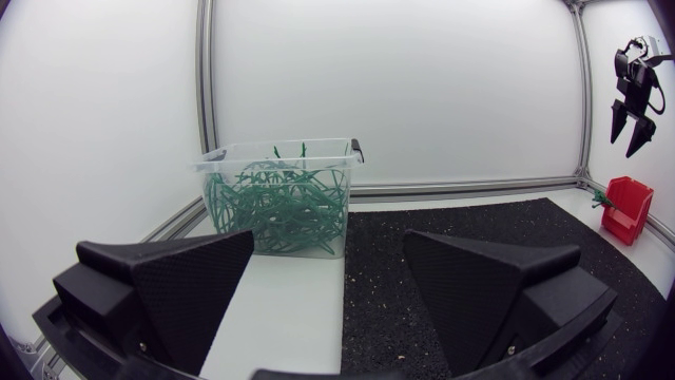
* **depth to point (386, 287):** 28.8 cm
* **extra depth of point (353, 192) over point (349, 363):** 42.7 cm
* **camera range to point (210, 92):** 56.4 cm
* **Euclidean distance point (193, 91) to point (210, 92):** 4.8 cm
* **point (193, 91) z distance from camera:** 53.9 cm
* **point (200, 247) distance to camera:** 7.1 cm
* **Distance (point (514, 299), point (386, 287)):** 27.9 cm
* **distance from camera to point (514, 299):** 4.0 cm
